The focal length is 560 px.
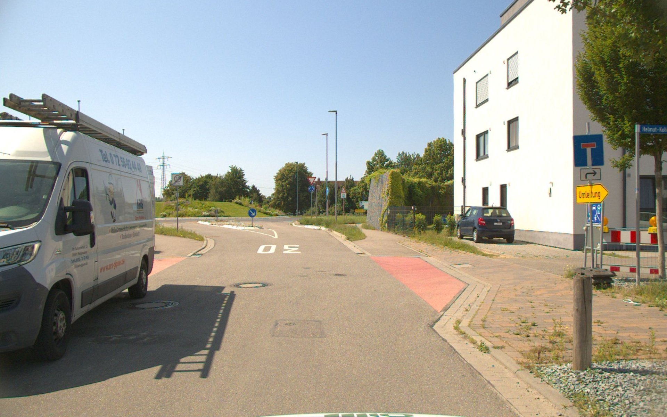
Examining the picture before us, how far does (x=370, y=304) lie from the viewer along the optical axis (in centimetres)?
902

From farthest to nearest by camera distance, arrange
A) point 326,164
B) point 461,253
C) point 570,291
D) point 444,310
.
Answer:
point 326,164 → point 461,253 → point 570,291 → point 444,310

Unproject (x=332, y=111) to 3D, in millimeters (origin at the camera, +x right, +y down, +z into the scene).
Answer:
(-448, -6433, 40474)

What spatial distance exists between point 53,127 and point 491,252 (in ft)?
48.7

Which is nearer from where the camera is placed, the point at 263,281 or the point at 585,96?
the point at 263,281

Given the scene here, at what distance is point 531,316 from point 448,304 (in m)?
1.65

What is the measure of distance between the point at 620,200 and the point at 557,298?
1282 cm

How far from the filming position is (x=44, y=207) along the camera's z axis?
17.9 ft

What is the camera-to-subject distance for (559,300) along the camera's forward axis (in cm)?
910

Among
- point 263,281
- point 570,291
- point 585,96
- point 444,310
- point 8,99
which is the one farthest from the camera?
point 585,96

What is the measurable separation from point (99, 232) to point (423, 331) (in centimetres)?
422

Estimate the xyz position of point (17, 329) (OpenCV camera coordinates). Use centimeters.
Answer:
(-284, 104, 495)

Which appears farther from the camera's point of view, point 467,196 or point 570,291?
point 467,196

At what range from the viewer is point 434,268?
583 inches

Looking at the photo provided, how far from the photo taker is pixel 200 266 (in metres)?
14.9

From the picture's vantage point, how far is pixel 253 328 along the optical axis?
22.9ft

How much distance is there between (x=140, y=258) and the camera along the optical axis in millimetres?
9154

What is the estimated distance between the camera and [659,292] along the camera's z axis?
877 centimetres

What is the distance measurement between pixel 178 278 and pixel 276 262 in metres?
3.61

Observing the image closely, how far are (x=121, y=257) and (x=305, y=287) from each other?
12.6 ft

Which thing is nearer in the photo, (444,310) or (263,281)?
(444,310)

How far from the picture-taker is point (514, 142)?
26.2m

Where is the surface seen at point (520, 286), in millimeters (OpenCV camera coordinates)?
(3540, 1514, 10913)
